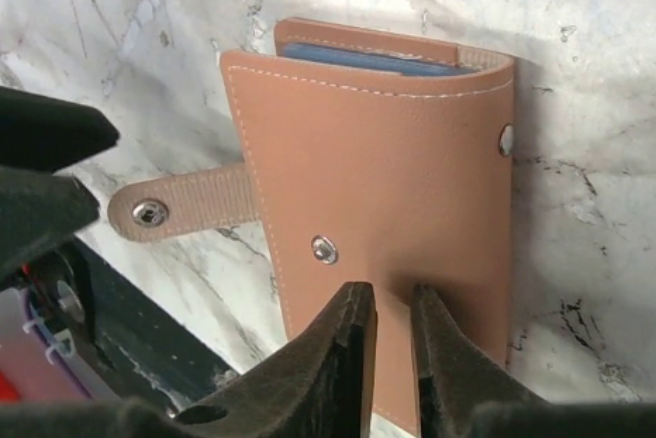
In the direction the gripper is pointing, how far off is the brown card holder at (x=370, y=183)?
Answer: 0.015 metres
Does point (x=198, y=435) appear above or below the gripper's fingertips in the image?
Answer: below
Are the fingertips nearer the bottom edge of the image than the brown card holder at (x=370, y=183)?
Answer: yes
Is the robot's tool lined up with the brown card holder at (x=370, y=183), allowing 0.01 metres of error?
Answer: no
